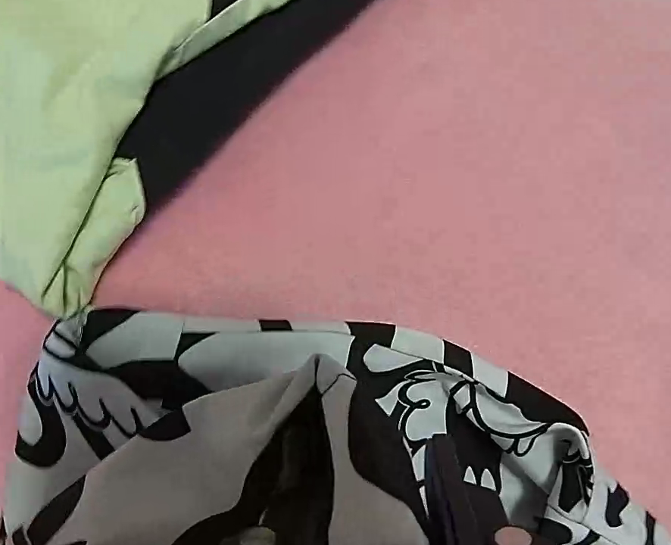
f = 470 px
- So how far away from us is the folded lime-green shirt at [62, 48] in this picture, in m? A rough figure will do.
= 0.20
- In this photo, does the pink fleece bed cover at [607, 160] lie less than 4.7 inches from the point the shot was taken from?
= no
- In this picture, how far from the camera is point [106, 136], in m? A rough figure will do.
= 0.20
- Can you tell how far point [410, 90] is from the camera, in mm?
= 227
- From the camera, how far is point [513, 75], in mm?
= 240
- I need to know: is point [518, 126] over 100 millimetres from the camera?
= yes
